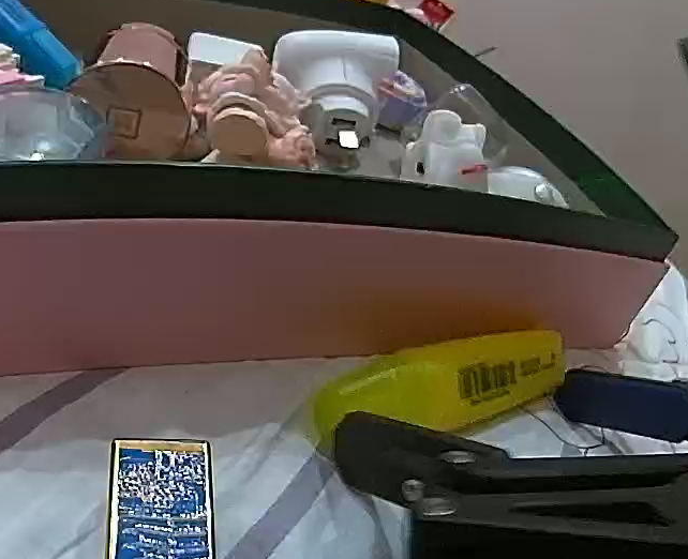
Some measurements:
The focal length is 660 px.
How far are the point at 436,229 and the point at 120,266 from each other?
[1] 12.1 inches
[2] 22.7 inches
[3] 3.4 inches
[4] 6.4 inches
[3]
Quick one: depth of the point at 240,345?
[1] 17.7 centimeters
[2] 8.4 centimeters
[1]
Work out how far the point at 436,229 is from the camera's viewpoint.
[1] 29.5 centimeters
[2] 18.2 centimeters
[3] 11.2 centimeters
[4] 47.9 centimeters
[2]
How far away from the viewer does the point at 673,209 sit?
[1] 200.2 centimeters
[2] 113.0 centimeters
[1]
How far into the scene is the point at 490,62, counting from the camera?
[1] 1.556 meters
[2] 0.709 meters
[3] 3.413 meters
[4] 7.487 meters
[1]
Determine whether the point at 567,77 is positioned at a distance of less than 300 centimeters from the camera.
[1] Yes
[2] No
[1]
